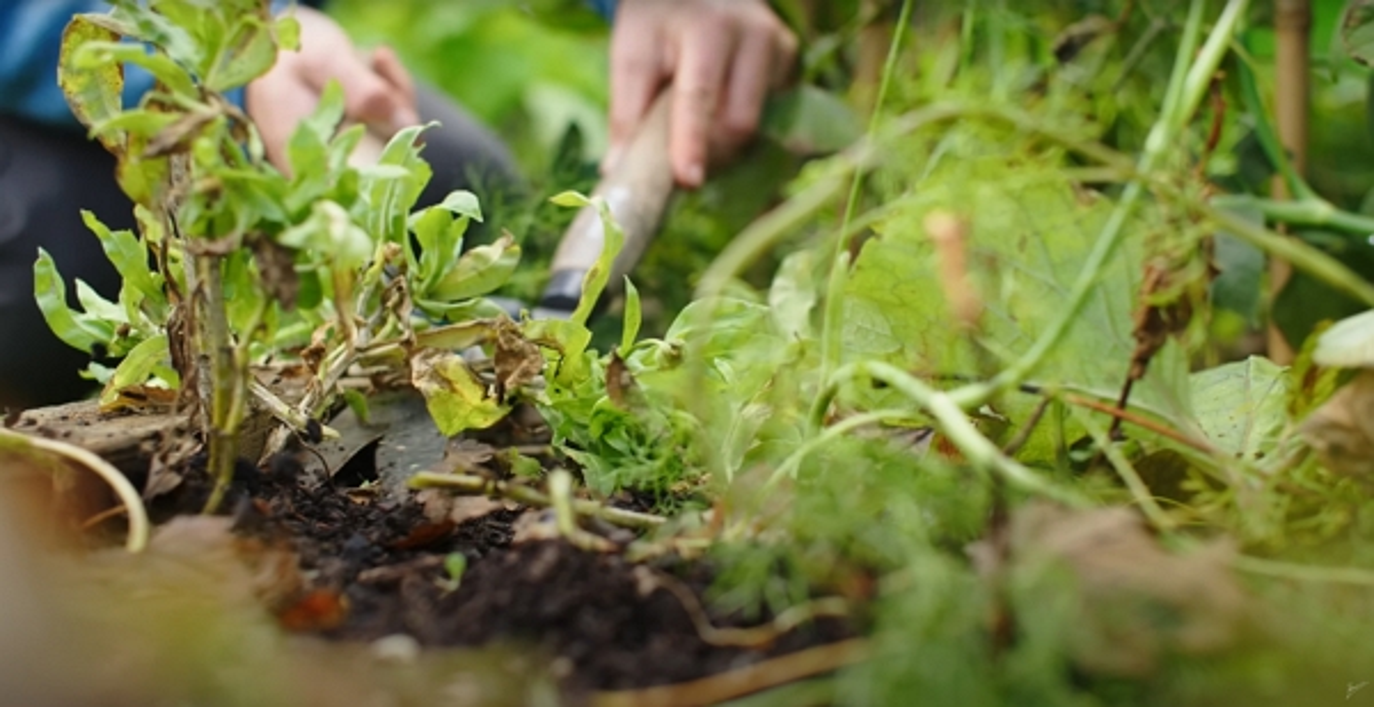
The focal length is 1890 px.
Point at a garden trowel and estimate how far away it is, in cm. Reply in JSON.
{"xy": [626, 207], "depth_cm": 85.6}
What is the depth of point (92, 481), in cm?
45.3
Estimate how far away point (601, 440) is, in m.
0.543
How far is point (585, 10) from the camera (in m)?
1.210
